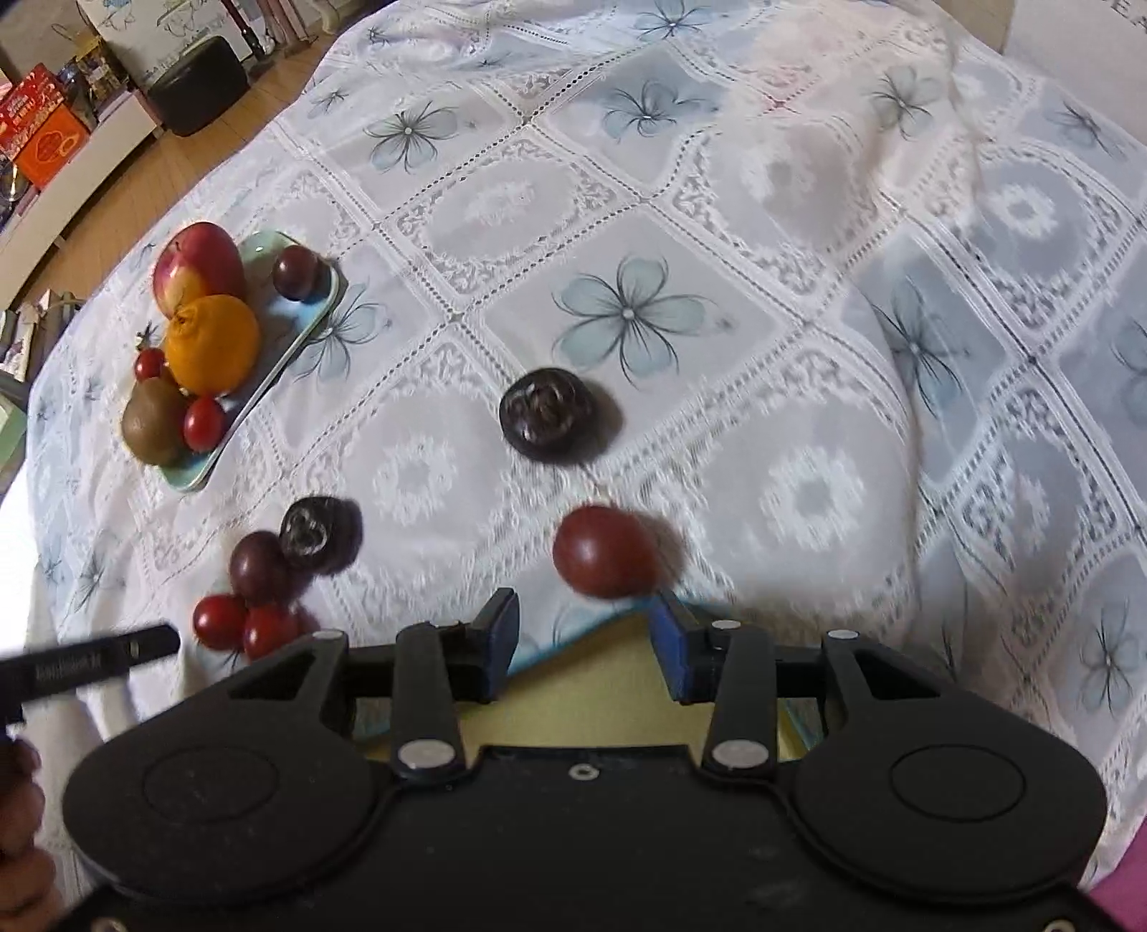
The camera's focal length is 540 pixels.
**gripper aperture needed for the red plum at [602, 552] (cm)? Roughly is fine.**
4 cm.

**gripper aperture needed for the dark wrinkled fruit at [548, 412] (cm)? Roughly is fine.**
4 cm.

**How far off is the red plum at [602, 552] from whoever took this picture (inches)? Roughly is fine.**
8 in.

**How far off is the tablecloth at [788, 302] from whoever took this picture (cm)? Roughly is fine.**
25 cm.

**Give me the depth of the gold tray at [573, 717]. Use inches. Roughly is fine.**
8 in.

